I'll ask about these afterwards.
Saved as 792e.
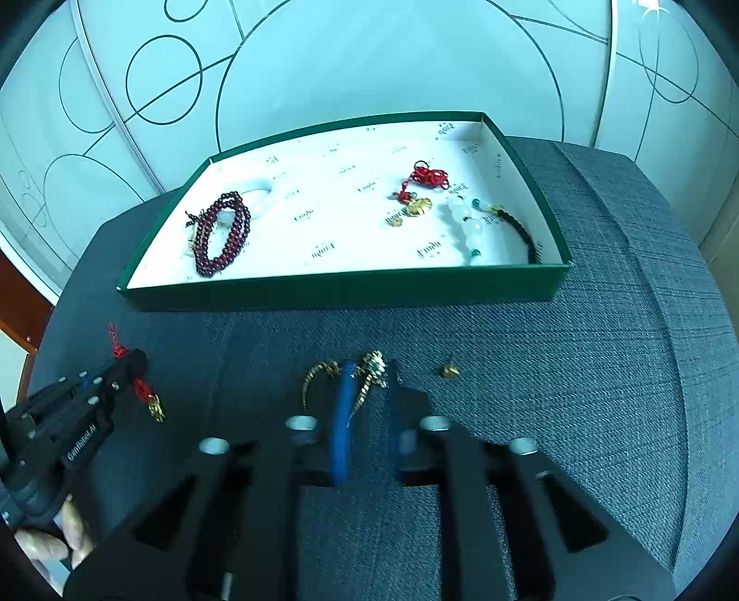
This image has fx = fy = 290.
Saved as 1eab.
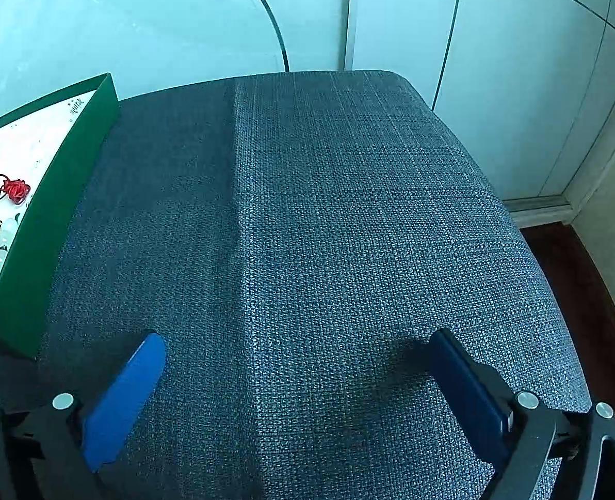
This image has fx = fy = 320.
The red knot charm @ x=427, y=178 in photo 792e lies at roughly 8 inches from the camera.
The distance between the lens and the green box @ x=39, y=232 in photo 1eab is 4 inches.
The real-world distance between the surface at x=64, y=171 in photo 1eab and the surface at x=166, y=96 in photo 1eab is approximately 5 inches.
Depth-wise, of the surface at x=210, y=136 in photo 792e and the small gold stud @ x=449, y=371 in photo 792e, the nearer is the small gold stud @ x=449, y=371 in photo 792e.
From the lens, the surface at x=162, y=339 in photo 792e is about 7 inches away.
